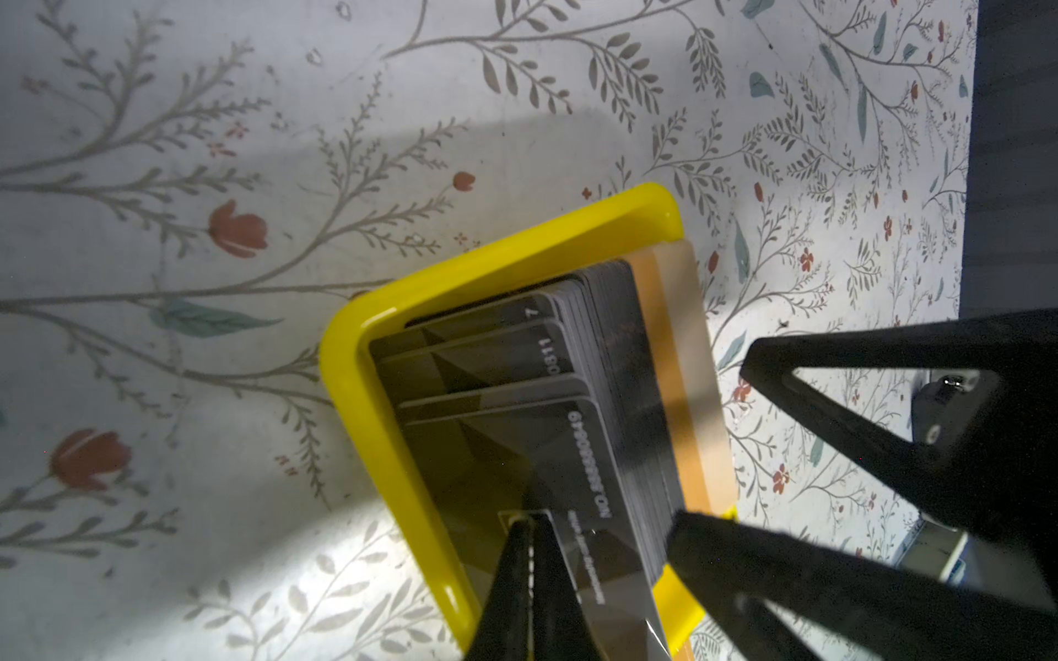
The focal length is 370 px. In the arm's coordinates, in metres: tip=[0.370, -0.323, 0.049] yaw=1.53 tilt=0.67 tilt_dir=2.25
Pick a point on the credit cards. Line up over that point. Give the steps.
Credit cards: pixel (516, 458)
Going straight down, the gripper lands at: (474, 491)
Gap right in the image ≈ -0.004 m
Gap up in the image ≈ 0.023 m
Image right, in the arm's axes = (cos(yaw), sin(yaw)) = (cos(1.53), sin(1.53)) = (0.041, 0.999)
Image up, in the arm's axes = (-sin(yaw), cos(yaw)) = (-0.999, 0.041)
Move = gap right × image right + gap up × image up = -0.004 × (0.041, 0.999) + 0.023 × (-0.999, 0.041) = (-0.023, -0.003) m
Goal = tip + move = (0.370, -0.323) + (-0.023, -0.003) = (0.347, -0.326) m
Length of the move = √((-0.023)² + (-0.003)²) = 0.023 m
Lined up already (within 0.02 m)? 0.023 ≥ 0.02, so no
